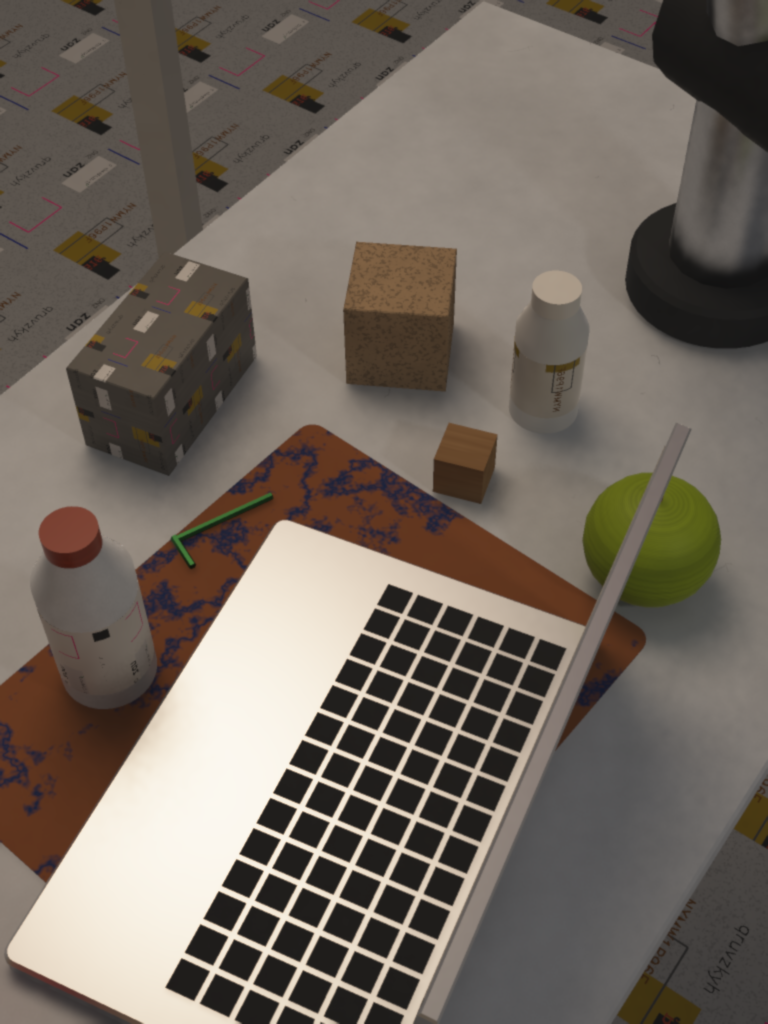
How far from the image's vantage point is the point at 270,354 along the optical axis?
973mm

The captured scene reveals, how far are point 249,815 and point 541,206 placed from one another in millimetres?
542

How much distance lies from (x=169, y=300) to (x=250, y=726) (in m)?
0.29

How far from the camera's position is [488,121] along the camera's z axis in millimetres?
1135

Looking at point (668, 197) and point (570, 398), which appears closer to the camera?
point (570, 398)

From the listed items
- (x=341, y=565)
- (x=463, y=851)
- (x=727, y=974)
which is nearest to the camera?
(x=463, y=851)

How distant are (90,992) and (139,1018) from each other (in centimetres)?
2.8

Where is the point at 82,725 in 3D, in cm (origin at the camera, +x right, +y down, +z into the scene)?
(-16.8, 11.9, 79.1)

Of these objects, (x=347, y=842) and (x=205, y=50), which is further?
(x=205, y=50)

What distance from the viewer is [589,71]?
117.7 centimetres

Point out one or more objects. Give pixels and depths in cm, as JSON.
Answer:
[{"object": "laptop", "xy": [320, 794], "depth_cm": 74.9}, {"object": "bottle", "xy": [549, 355], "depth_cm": 87.0}]

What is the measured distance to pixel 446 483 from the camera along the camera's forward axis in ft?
2.90

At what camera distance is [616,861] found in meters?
0.74

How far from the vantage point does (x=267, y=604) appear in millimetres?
827

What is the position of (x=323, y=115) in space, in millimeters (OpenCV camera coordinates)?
(-115, -756, 2701)

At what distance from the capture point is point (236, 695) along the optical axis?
0.79 meters

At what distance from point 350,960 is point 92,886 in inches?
5.40

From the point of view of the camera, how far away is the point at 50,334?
2335 millimetres
